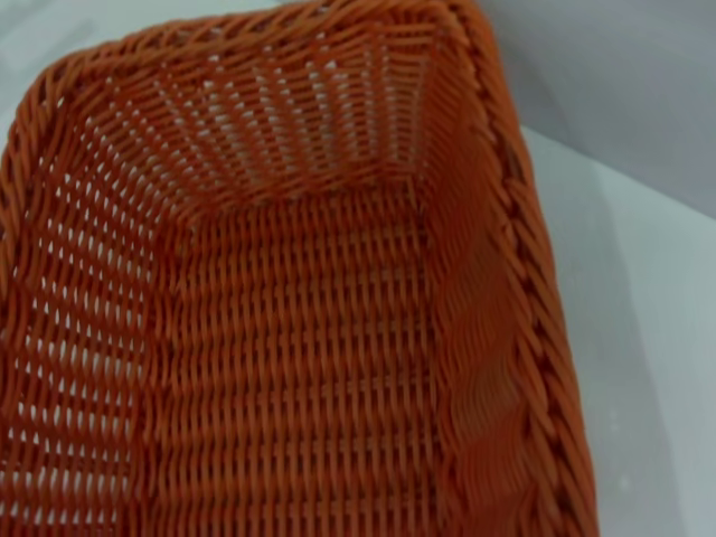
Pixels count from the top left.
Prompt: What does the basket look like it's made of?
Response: Woven wicker-like strands

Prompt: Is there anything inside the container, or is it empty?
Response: The part of it that's in view is empty.

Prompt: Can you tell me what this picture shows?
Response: It shows a reddish-orange woven basket, seen from above, on a pale surface.

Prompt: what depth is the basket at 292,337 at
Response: about 329 millimetres

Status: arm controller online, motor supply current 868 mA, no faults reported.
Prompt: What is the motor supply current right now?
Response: 868 mA

